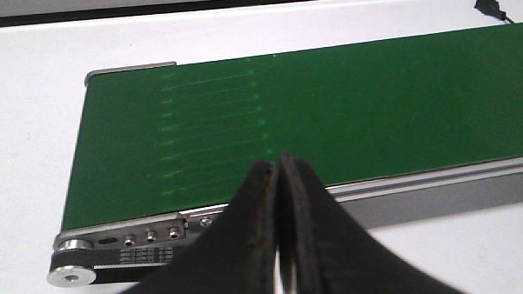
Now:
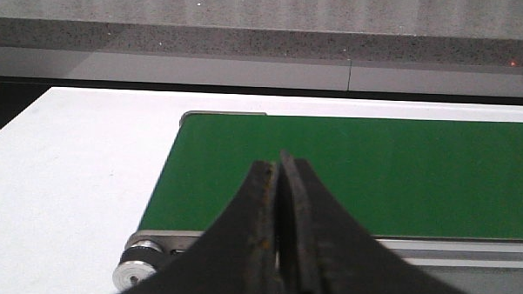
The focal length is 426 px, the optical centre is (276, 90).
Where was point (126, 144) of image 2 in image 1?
[37, 99]
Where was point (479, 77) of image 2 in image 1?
out of view
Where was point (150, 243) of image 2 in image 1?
[77, 243]
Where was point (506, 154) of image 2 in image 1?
[404, 76]
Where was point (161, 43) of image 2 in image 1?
out of view
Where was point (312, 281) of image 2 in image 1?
on the gripper
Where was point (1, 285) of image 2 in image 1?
out of view
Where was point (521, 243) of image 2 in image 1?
[409, 174]
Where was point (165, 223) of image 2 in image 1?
[89, 218]
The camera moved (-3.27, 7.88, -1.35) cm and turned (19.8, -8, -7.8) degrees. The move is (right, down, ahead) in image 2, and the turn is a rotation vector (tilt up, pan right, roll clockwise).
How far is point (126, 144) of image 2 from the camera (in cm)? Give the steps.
Match in image 1: (37, 99)
Lens distortion: small
With the camera's turn undone = (37, 99) rotated by (-19.8, 8, 7.8) degrees = (91, 218)
Parallax in y = 218 - 144 = 74 px
Pixels from centre = 218 - 90 = 128 px
Depth = (focal length × move down - pixels from centre × move ahead) / parallax = (426 × 7.88 - 128 × (-1.35)) / 74 = (3356.88 - (-172.8)) / 74 = 3529.68 / 74 = 47.7 cm
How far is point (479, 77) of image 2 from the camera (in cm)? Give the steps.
Match in image 1: out of view, so can't triangulate
Depth by eye ≈ 58.3 cm
